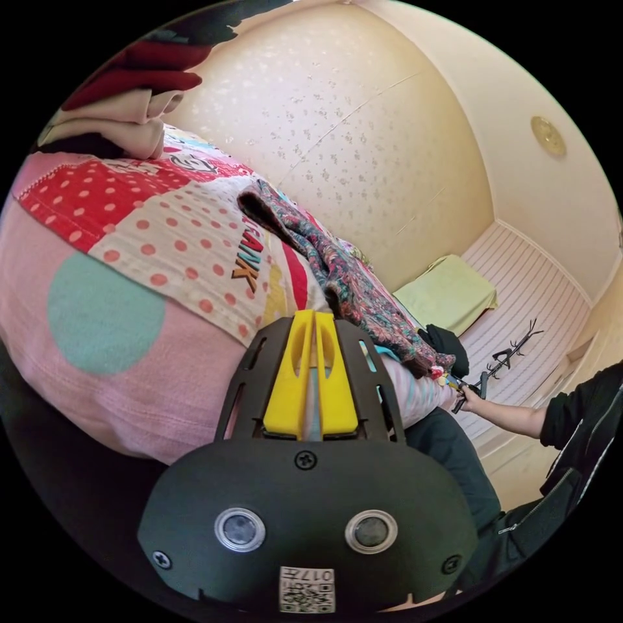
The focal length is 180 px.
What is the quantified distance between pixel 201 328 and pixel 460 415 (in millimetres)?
3162

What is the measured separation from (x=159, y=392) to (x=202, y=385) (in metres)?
0.023

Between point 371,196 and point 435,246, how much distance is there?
1334mm

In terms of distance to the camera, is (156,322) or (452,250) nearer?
(156,322)

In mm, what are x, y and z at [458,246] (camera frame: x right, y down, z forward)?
(2337, -1153, 2263)

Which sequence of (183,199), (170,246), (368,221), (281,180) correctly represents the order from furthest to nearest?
1. (368,221)
2. (281,180)
3. (183,199)
4. (170,246)

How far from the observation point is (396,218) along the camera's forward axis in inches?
71.22

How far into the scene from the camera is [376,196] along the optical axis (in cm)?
159.6

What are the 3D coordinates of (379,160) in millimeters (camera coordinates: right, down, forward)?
(655, -1539, 1329)

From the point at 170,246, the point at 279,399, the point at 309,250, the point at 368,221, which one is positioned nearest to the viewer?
the point at 279,399

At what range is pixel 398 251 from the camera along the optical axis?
2.142 metres

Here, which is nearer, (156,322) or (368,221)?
(156,322)

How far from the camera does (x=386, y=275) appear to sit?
236.5cm

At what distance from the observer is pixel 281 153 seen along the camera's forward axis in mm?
1169

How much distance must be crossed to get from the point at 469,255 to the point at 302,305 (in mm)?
3523

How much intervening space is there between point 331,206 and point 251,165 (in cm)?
84.9

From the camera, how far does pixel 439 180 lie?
4.940ft

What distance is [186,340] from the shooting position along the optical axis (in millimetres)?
83

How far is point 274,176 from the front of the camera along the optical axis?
4.273 feet

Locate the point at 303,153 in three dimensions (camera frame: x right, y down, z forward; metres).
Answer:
(-0.082, -1.418, 1.204)

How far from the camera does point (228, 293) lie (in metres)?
0.116

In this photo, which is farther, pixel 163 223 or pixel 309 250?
pixel 309 250

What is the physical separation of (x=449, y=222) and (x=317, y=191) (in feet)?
6.331
